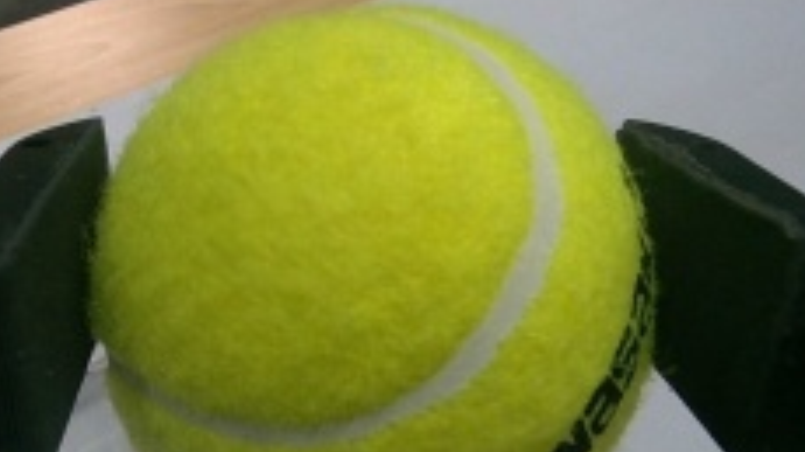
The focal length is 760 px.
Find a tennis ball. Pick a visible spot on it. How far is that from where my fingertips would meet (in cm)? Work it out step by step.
Where the fingertips would meet: pixel (345, 205), depth ≈ 10.8 cm
Tennis ball: pixel (369, 299), depth ≈ 7.7 cm
Forward = object depth - fingertip depth = 7.7 - 10.8 = -3.1 cm
Right of the fingertips ≈ 0.1 cm
Down from the fingertips ≈ 1.1 cm
Distance = sqrt(forward^2 + right^2 + down^2) = sqrt((-3.1)^2 + 0.1^2 + 1.1^2) = 3.3 cm
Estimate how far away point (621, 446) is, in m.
0.272
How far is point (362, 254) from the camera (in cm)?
7.7
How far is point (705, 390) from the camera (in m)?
0.091
